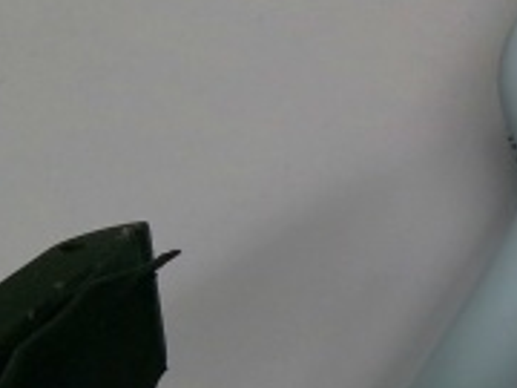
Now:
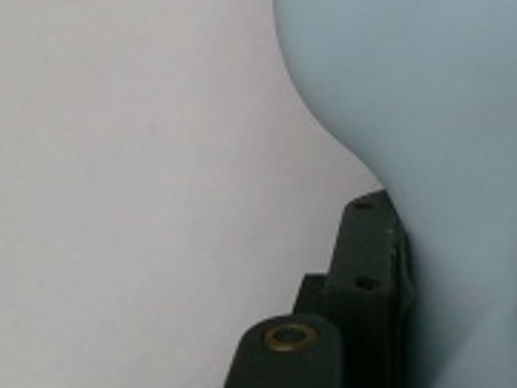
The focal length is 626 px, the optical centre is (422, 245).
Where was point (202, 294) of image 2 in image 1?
[265, 157]
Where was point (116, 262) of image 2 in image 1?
[196, 112]
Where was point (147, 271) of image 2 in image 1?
[222, 126]
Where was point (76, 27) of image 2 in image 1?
out of view
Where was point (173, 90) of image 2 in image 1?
out of view
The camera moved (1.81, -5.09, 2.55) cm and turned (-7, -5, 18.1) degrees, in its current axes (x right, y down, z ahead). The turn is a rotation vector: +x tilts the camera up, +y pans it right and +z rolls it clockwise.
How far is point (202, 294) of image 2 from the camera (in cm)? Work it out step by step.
Same point in image 1: (265, 157)
Lens distortion: small
Corrected for the turn = (265, 157) rotated by (7, 5, -18.1) degrees = (287, 126)
Shift in y = 126 - 294 = -168 px
Pixels from centre = 126 - 245 = -119 px
Depth = (focal length * move down - pixels from centre * move ahead) / shift = (626 * (-5.09) - (-119) * 2.55) / (-168) = (-3186.34 - (-303.45)) / (-168) = -2882.89 / (-168) = 17.2 cm
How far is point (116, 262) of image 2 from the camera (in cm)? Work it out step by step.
Same point in image 1: (196, 112)
Lens distortion: small
Corrected for the turn = (196, 112) rotated by (7, 5, -18.1) degrees = (209, 105)
Shift in y = 105 - 262 = -157 px
Pixels from centre = 105 - 245 = -140 px
Depth = (focal length * move down - pixels from centre * move ahead) / shift = (626 * (-5.09) - (-140) * 2.55) / (-157) = (-3186.34 - (-357)) / (-157) = -2829.34 / (-157) = 18.0 cm
